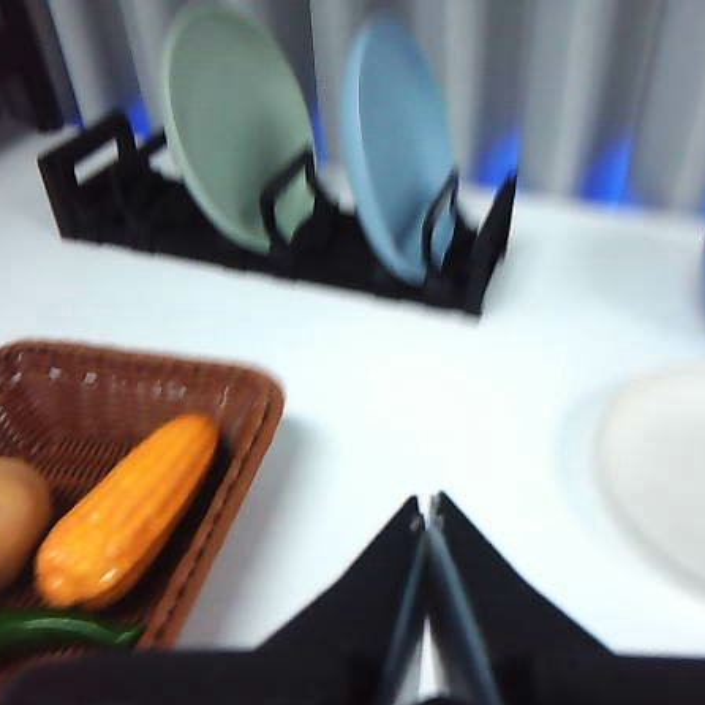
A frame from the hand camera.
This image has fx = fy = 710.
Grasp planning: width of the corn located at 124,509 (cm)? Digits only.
4.6
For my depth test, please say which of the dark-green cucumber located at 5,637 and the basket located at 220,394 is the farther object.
basket
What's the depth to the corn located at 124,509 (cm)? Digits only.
36.0
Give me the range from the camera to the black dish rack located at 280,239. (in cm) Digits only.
62.8
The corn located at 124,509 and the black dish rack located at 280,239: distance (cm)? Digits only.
32.9
